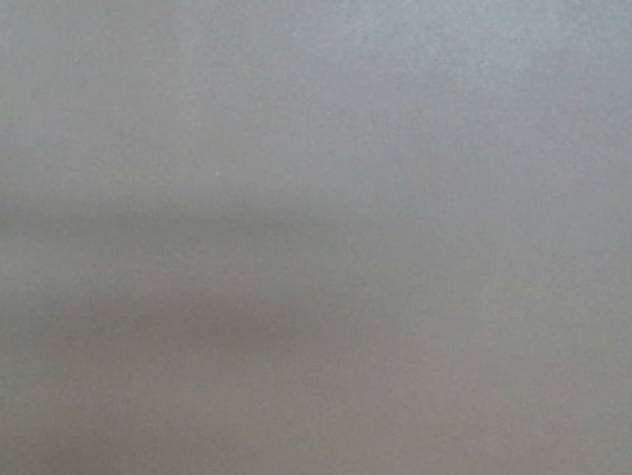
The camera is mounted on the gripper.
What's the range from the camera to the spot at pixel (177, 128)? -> Approximately 680 mm
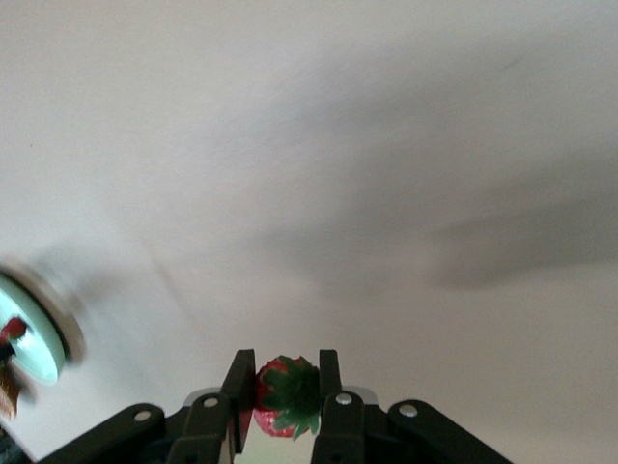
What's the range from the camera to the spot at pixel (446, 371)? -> Approximately 250 mm
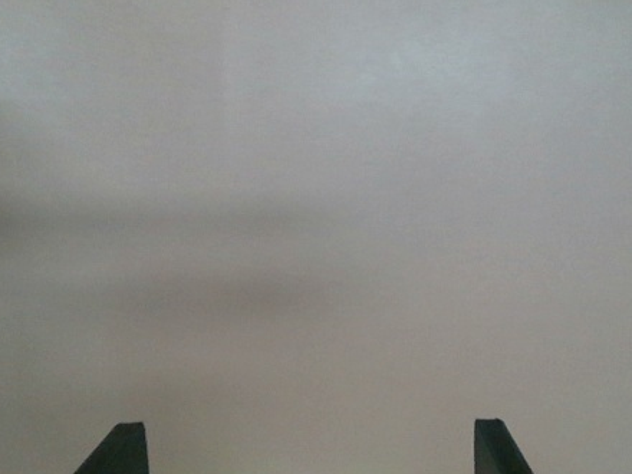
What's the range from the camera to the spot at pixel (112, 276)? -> Approximately 713 mm
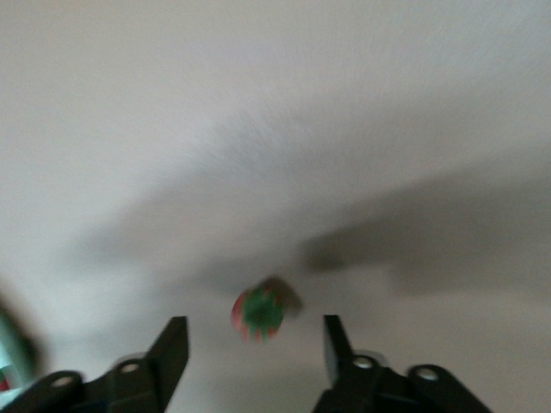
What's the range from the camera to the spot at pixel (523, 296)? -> Approximately 159 mm
